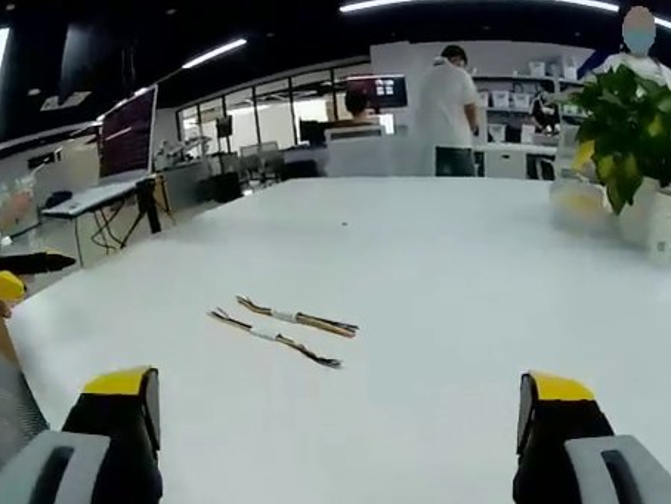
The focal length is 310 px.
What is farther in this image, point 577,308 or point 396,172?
point 396,172

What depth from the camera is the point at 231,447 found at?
0.178 meters

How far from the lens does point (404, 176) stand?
1.122 metres

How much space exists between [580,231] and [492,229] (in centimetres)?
18.7

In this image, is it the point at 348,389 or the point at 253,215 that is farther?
the point at 253,215

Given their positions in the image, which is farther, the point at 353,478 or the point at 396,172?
the point at 396,172

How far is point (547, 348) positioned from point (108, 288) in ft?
2.013

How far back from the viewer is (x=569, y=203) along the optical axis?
0.481m

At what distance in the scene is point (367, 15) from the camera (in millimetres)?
4142

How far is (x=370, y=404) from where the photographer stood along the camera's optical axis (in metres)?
0.211

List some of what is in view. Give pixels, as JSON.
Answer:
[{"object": "potted plant", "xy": [648, 160]}]

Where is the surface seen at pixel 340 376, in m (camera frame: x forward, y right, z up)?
(0.243, 0.004, -0.102)

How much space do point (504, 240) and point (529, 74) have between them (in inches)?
230.54

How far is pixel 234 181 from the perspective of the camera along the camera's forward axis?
4.852 meters

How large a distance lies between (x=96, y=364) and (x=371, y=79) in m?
3.613

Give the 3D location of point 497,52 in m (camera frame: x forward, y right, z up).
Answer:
(4.238, 2.938, 3.554)

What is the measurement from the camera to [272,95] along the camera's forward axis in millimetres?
5512

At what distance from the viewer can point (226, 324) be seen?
0.326 metres
